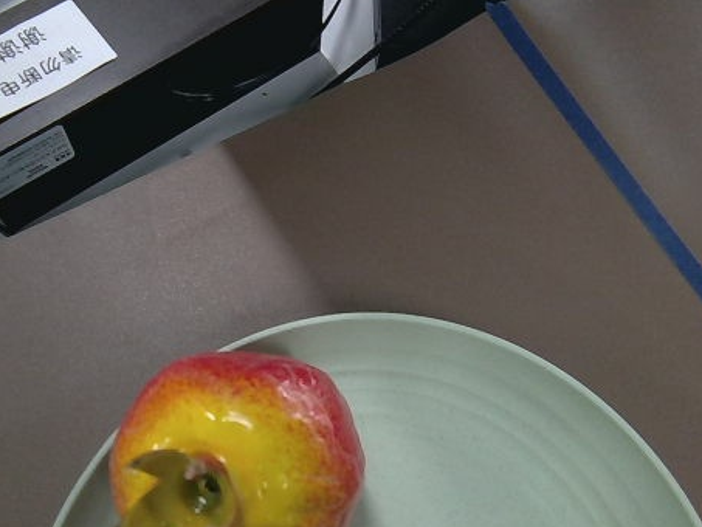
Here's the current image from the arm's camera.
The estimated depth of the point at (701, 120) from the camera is 13.9 in.
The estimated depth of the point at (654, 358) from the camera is 11.8 in.
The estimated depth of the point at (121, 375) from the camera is 11.0 in.
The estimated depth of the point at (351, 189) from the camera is 12.7 in.
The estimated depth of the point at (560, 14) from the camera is 14.7 in.
